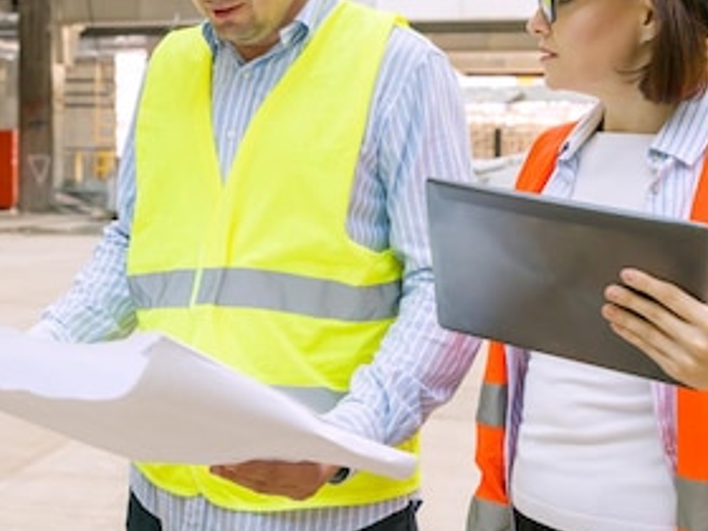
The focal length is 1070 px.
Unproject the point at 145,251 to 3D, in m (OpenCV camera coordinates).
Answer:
(-0.32, -0.02, 1.63)

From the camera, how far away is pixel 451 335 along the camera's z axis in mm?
1476

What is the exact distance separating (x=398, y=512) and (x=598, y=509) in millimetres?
301

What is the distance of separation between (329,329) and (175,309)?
233 millimetres

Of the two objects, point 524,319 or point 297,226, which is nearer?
point 524,319

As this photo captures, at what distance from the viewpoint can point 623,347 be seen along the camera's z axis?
3.95 ft

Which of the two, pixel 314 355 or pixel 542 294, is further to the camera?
pixel 314 355

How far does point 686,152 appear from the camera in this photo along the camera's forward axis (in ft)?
4.69

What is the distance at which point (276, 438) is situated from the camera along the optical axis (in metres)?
1.18

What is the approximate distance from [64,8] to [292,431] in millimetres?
21295

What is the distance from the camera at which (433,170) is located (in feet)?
5.05

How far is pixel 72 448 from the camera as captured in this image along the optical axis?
507 cm

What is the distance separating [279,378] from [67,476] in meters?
3.42

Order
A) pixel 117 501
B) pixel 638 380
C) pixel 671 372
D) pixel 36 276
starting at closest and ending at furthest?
pixel 671 372, pixel 638 380, pixel 117 501, pixel 36 276

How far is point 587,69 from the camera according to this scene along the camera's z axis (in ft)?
4.87

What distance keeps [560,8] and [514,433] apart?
628mm

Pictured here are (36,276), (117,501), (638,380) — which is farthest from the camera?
(36,276)

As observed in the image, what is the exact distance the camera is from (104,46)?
2202 centimetres

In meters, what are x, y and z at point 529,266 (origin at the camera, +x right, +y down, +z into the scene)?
(0.20, 0.00, 1.21)

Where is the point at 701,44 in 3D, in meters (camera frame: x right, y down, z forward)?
(0.47, -0.30, 1.43)

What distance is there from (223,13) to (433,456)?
3.87m

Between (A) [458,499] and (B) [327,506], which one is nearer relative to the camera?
(B) [327,506]

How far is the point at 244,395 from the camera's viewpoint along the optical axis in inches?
43.7
